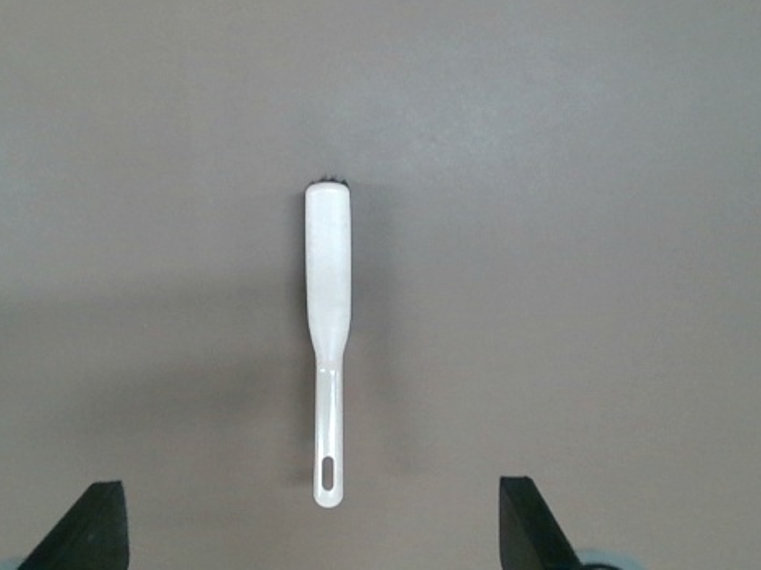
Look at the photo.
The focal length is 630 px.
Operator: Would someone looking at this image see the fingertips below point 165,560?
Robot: No.
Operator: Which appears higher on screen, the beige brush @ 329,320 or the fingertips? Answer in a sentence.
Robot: The beige brush @ 329,320 is higher in the picture.
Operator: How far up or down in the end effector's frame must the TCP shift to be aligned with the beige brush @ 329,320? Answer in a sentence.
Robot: The up/down move of the end effector in its own frame that lines it up with the beige brush @ 329,320 is 1.6 inches down.
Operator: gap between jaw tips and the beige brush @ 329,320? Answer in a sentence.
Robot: The Euclidean distance from the gripper fingertips to the beige brush @ 329,320 is 15.5 inches.
